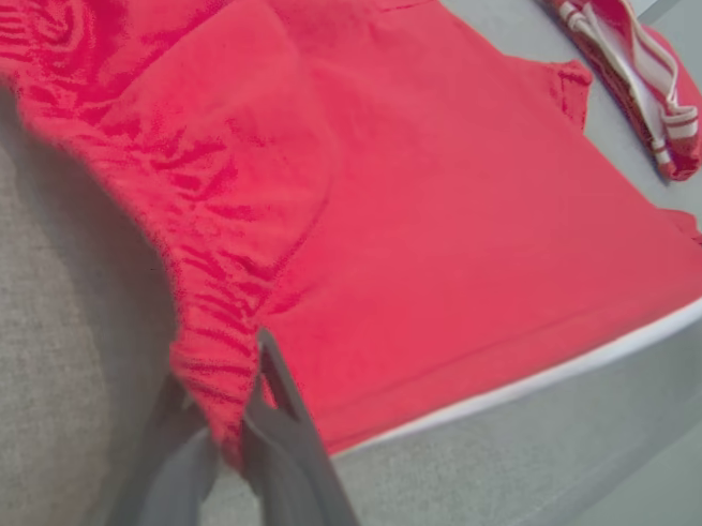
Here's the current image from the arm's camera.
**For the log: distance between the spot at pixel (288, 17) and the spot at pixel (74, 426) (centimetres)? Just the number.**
15.4

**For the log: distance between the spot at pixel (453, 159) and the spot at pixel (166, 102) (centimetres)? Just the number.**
12.4

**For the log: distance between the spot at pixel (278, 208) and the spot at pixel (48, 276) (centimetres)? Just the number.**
6.0

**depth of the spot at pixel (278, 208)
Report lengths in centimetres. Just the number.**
13.9

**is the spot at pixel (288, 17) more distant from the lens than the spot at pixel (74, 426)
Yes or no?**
Yes.

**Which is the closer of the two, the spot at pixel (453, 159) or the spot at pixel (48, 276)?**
spot at pixel (48, 276)

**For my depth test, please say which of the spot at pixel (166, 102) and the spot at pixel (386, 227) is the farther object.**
spot at pixel (386, 227)

